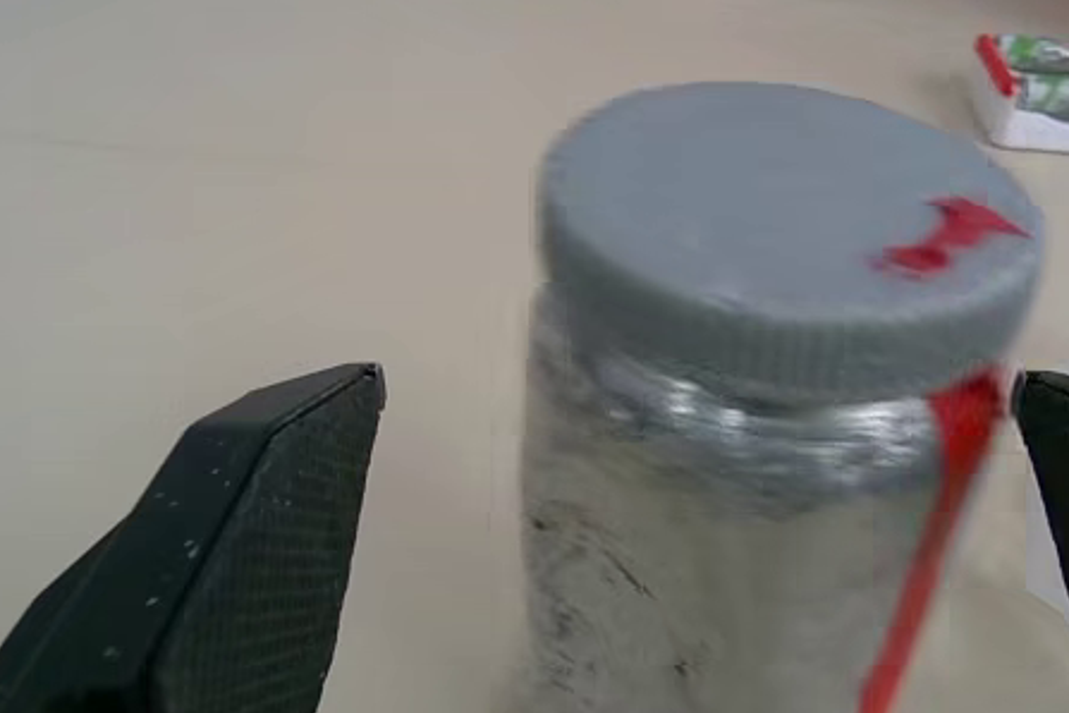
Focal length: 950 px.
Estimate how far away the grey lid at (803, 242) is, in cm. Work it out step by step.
True span ≈ 4.4 cm
Opposite edges: (541, 242), (1041, 242)
Span in pixels = 1041 - 541 = 500 px
Distance from the camera = focal length * true span / span in pixels = 950 * 4.4 / 500 = 8.4 cm
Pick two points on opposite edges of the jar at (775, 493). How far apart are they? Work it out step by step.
True span ≈ 4.2 cm
Opposite edges: (525, 479), (959, 504)
Span in pixels = sqrt((959 - 525)^2 + (504 - 479)^2) = 435 px
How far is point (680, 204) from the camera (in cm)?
8.3
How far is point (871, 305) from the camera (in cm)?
7.2
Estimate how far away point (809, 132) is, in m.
0.10
